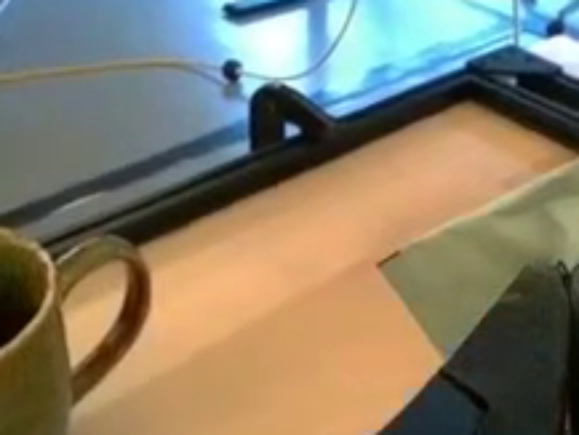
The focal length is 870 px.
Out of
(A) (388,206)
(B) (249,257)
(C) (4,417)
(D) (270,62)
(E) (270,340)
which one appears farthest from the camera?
(D) (270,62)

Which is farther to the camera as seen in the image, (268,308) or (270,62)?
(270,62)

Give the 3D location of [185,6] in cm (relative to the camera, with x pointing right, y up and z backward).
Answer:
(-38.5, 81.0, -338.8)

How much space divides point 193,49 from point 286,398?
271.9cm

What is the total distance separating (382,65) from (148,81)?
776 millimetres

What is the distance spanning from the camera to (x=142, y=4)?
134.18 inches

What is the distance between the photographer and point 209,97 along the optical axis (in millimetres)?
2793

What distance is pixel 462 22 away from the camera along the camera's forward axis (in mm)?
3266

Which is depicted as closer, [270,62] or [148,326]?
[148,326]

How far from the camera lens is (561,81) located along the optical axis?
71.6 cm

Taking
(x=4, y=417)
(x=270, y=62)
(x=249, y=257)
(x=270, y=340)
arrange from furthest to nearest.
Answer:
(x=270, y=62), (x=249, y=257), (x=270, y=340), (x=4, y=417)

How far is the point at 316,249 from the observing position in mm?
560

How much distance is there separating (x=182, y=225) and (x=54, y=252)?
0.288ft

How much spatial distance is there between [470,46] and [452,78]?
2468 mm

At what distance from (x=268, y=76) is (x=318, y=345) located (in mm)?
2485

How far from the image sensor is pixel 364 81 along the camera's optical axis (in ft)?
9.423

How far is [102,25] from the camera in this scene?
3236mm

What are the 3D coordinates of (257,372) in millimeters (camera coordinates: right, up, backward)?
(-14, -81, -472)

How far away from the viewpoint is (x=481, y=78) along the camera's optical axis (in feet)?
2.375

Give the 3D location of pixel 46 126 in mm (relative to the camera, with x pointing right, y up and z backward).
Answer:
(-679, 266, -2634)

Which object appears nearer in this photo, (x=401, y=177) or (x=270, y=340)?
(x=270, y=340)

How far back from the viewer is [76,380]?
1.393ft

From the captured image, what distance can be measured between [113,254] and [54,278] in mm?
50
